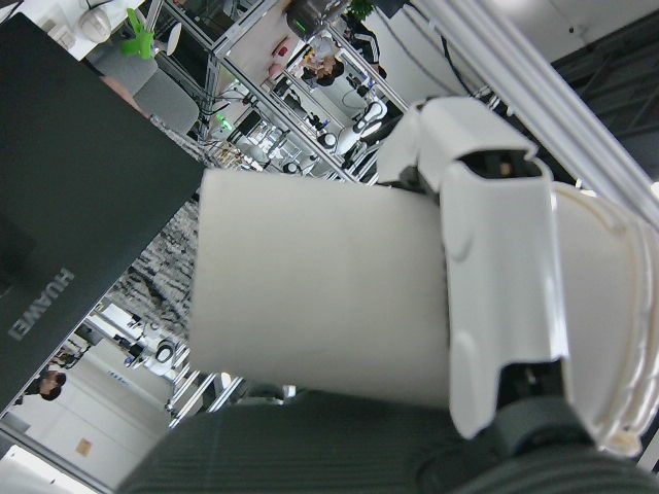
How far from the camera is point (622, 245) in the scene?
0.357 feet

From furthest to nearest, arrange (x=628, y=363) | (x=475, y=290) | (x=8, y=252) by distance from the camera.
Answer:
(x=8, y=252) → (x=628, y=363) → (x=475, y=290)

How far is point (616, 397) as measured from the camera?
105 mm

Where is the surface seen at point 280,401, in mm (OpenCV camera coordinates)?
(-12, 37, 116)

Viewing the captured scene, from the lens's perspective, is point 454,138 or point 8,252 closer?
point 454,138

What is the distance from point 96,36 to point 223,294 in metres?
1.06

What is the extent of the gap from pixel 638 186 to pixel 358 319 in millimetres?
649

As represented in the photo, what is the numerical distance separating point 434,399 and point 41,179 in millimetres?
622

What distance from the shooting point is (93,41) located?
0.97m

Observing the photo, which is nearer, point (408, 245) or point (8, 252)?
point (408, 245)

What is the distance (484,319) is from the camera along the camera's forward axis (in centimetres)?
8.2

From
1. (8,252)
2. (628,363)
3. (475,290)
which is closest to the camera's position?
(475,290)

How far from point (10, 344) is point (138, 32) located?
738 mm

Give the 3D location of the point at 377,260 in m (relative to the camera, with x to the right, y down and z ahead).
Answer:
(0.010, 0.002, 0.103)

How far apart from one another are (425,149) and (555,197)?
0.113 feet

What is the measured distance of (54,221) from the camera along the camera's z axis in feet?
1.92

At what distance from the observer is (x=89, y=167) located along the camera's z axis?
592mm

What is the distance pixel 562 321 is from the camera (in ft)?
0.27

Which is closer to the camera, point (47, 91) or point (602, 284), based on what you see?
point (602, 284)

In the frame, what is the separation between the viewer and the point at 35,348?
593 millimetres

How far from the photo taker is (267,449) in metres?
0.09

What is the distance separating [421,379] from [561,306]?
0.112 feet

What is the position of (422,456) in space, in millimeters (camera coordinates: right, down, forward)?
(17, 37, 86)
